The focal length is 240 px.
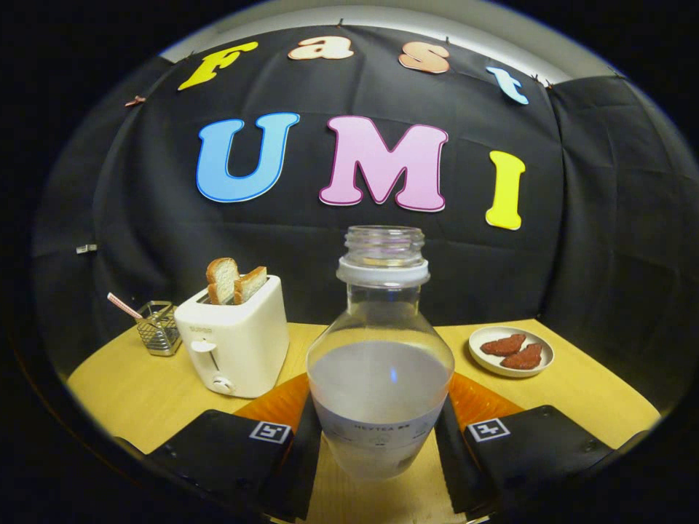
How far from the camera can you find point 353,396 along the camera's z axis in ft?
0.247

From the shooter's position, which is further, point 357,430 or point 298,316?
point 298,316

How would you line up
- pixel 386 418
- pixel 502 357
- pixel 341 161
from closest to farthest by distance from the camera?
pixel 386 418, pixel 502 357, pixel 341 161

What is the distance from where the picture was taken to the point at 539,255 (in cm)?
69.0

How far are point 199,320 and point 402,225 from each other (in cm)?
53.6

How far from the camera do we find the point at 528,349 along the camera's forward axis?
1.188 feet

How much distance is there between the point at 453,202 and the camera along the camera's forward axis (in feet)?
2.034

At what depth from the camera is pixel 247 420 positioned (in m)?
0.067

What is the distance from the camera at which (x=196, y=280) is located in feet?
1.970

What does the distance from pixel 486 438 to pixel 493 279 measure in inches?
30.28

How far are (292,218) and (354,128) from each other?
0.329 meters

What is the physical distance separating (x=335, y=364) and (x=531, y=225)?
0.886 metres

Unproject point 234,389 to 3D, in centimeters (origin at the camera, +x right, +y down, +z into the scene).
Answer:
(-17.7, 20.7, 27.0)

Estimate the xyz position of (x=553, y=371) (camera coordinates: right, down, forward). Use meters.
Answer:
(0.396, 0.250, 0.292)

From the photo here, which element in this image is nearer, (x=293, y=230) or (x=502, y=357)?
(x=502, y=357)

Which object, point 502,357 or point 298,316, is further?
point 298,316

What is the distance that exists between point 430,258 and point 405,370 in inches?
24.10

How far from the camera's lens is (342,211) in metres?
0.603

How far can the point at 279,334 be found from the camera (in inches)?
16.01

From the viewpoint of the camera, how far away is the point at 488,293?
2.279 feet

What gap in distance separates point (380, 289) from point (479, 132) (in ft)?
2.631

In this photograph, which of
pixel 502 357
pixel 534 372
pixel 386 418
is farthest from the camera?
pixel 502 357

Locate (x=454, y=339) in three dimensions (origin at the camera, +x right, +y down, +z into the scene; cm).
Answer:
(23.6, 20.3, 47.9)
